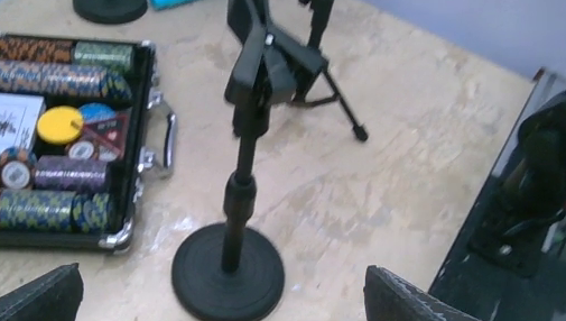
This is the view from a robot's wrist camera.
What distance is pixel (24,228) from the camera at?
The camera is separated from pixel (24,228) by 426 millimetres.
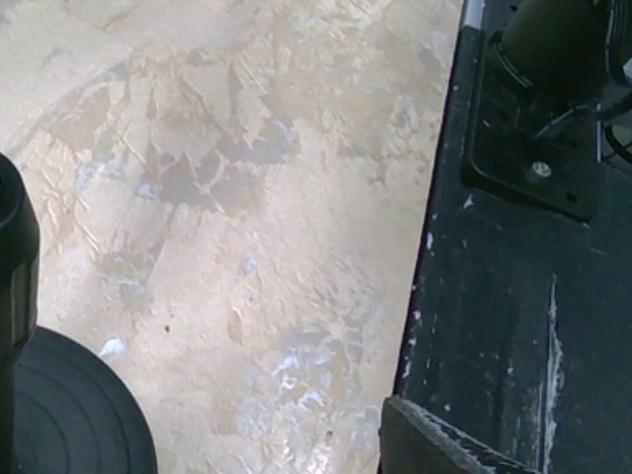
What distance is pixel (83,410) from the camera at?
The camera is separated from pixel (83,410) by 217 millimetres.
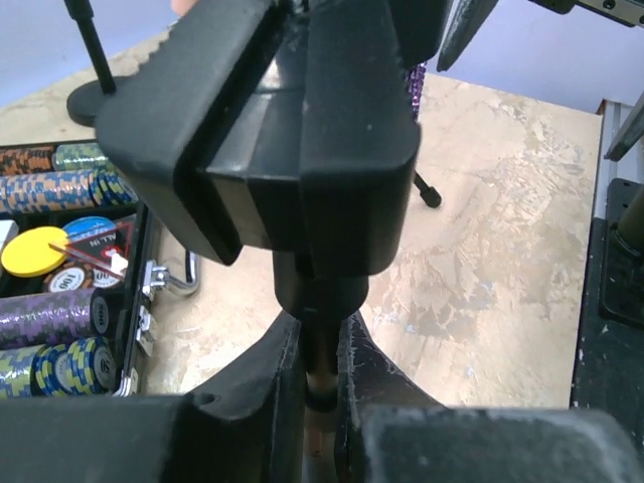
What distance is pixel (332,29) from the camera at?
The camera is separated from pixel (332,29) by 67 millimetres.
